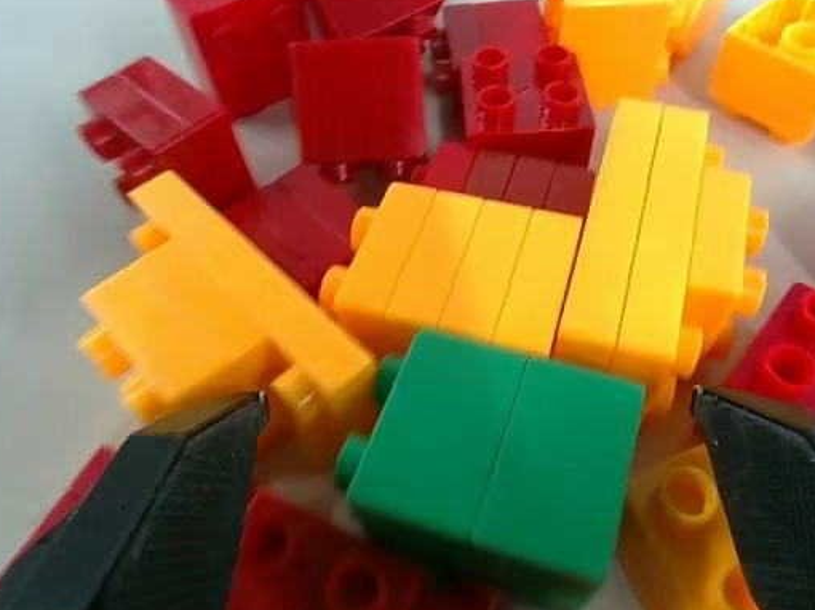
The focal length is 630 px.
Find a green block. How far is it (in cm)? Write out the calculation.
Position in the image: (548, 519)
Endpoints: (530, 589), (592, 373)
Apparent span = sqrt((592 - 530)^2 + (589 - 373)^2) = 225 px
Actual span ≈ 3.2 cm
Depth = focal length * actual span / apparent span = 630 * 3.2 / 225 = 9.0 cm
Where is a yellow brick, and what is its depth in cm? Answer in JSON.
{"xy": [528, 326], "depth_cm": 10.5}
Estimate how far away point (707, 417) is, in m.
0.099
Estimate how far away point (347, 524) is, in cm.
11.3
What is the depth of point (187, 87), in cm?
14.0
